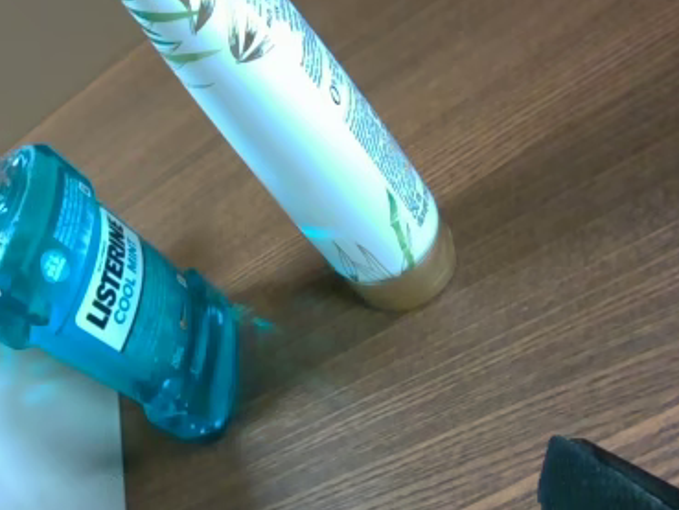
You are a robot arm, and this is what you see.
How far to the left or right of where the gripper is pointing is the mouthwash bottle? A rough figure will do. 0.07 meters to the left.
Say the depth of the mouthwash bottle. A rough figure will do. 0.21 meters.
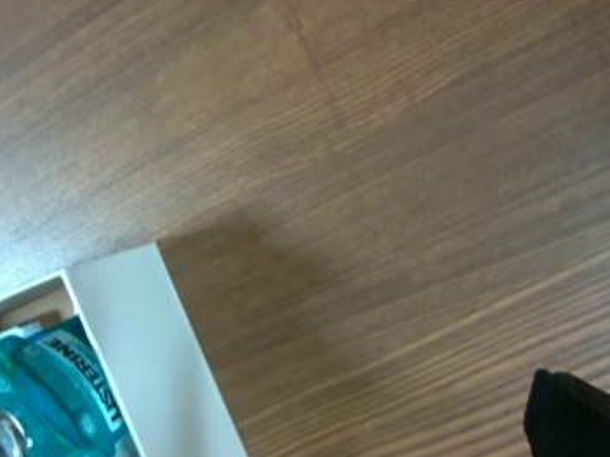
How far to the left or right of where the gripper is pointing is the mouthwash bottle? A rough figure will do. 0.09 meters to the left.
Say the depth of the mouthwash bottle. A rough figure will do. 0.23 meters.
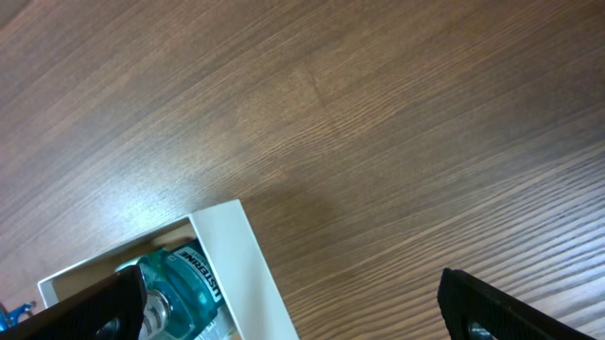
How far to the left or right of where the gripper is pointing is the mouthwash bottle? A rough figure will do. 0.09 meters to the left.
Say the depth of the mouthwash bottle. A rough figure will do. 0.23 meters.
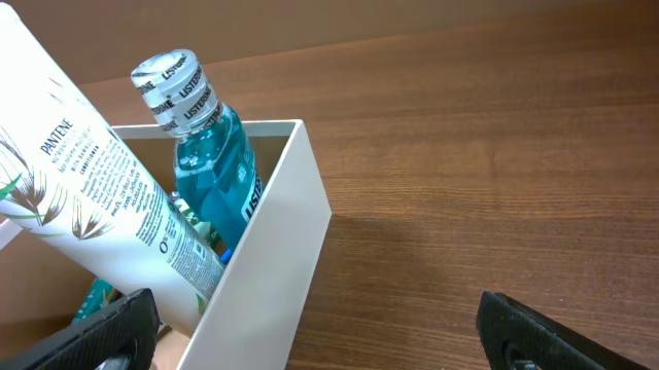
How far to the left or right of where the gripper is pointing is the mouthwash bottle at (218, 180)? A rough figure will do. 0.05 meters to the left.
Say the depth of the mouthwash bottle. A rough figure will do. 0.17 meters.
